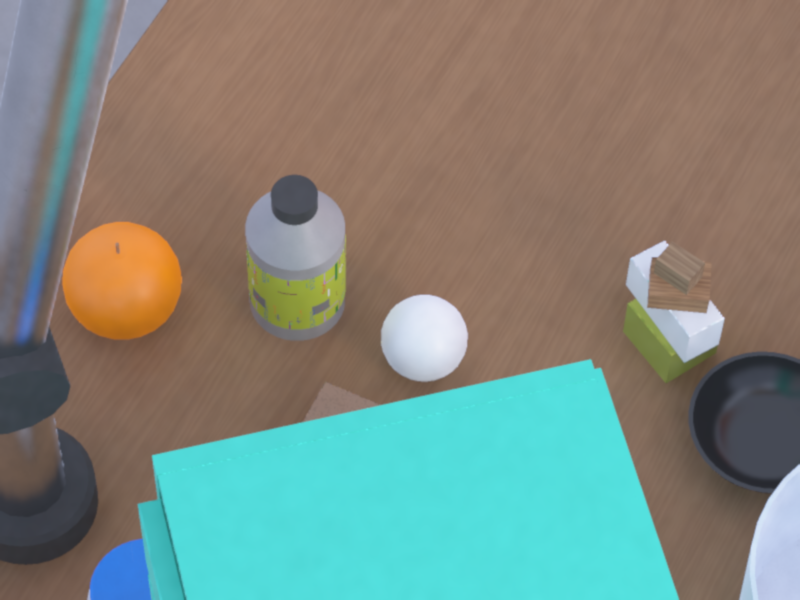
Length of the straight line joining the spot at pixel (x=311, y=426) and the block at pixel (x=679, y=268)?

1.6 feet.

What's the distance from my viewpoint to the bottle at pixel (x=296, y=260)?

5.9 feet.

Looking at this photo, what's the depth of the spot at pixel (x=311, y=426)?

4.5 feet.

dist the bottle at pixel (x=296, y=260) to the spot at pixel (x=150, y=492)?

0.6 feet.

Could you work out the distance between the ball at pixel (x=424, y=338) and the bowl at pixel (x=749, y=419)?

0.7 feet.

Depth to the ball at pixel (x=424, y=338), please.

5.9 feet.

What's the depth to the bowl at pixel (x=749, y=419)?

6.0 feet.

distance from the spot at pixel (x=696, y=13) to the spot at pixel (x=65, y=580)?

2.0 feet.

